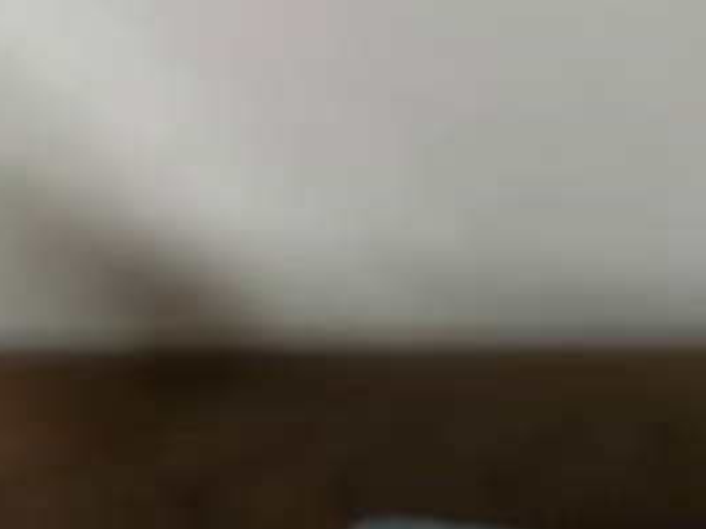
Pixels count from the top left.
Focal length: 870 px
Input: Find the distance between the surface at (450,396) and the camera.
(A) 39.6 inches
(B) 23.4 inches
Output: (B)
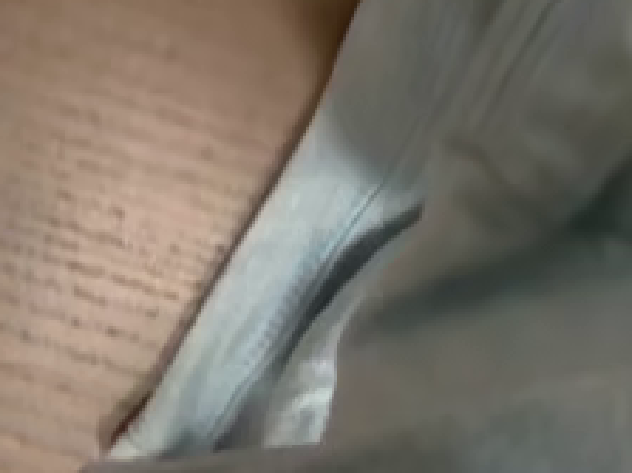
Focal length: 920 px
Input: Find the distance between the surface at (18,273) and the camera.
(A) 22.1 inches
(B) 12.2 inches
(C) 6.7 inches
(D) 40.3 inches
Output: (C)
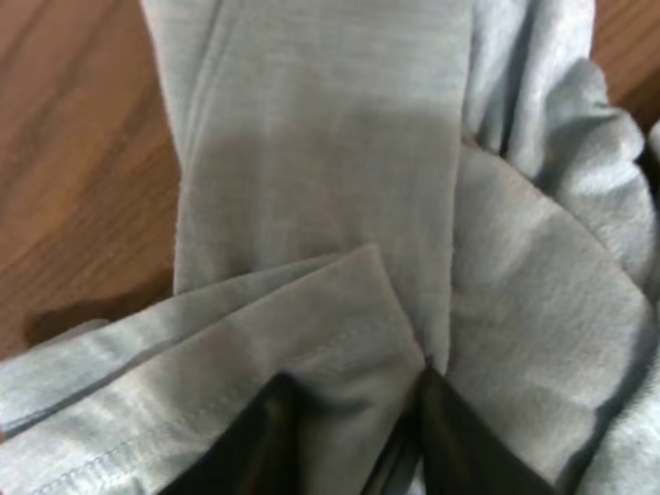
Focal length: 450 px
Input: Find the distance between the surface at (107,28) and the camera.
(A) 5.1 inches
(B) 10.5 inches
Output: (A)
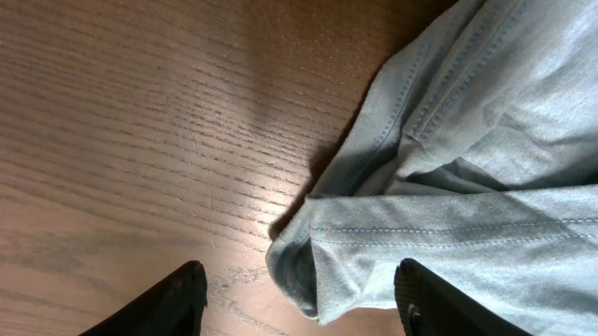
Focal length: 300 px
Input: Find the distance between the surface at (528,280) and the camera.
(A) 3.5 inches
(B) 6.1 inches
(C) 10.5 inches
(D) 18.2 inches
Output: (B)
